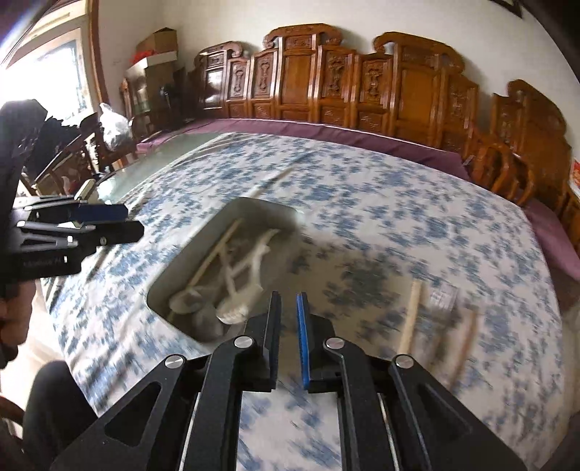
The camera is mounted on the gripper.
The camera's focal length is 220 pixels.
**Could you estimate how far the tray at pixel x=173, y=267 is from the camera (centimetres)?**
24.4

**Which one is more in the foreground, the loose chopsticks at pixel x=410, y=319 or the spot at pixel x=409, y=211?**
loose chopsticks at pixel x=410, y=319

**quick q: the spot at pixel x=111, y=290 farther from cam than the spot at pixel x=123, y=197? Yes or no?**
No

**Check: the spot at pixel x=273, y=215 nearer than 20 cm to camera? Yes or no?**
No

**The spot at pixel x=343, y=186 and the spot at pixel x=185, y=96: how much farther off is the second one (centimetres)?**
101.7

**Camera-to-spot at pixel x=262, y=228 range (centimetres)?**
33.9

